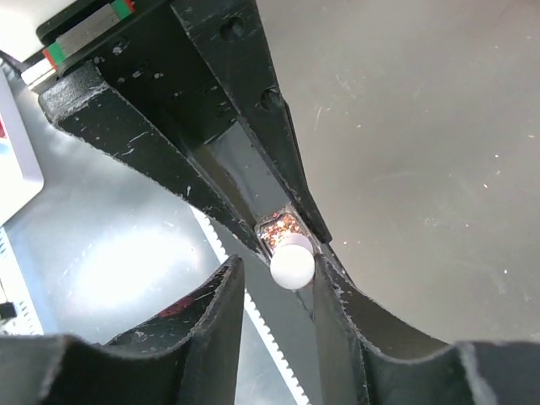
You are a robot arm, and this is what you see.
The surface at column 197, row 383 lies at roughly 6.3 cm from the camera.
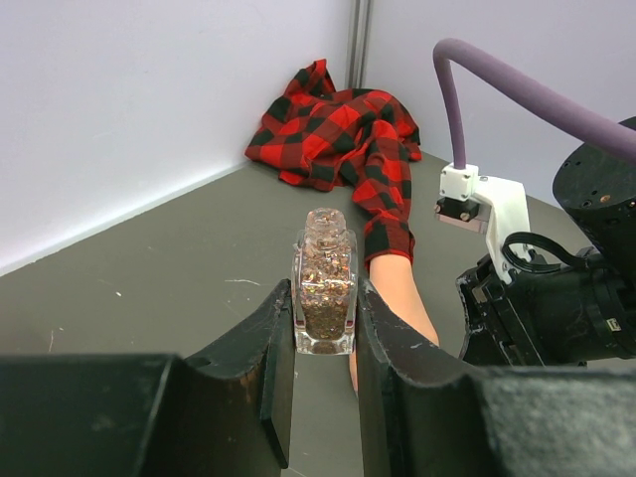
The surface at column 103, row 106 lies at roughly 46.7 cm from the camera.
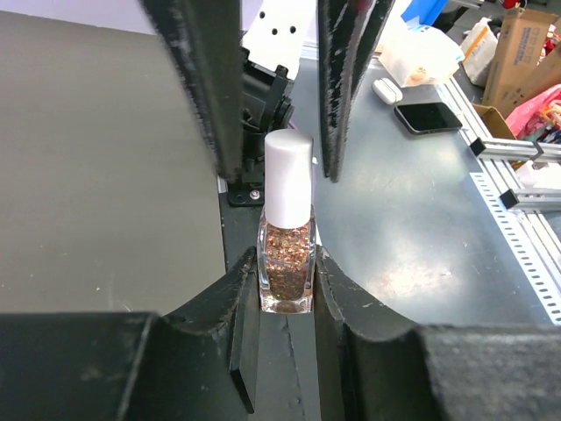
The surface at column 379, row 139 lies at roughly 61.6 cm from the camera.
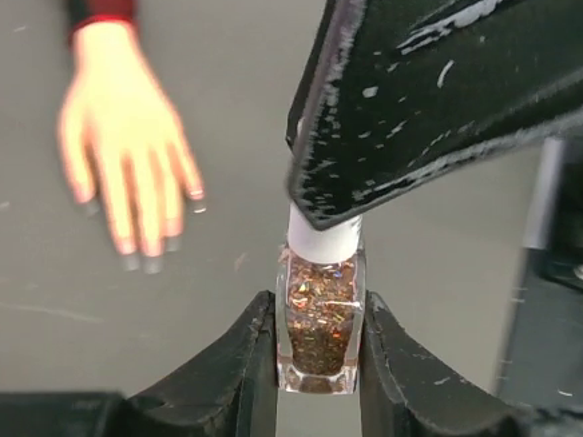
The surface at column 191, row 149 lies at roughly 42.9 cm from the camera.
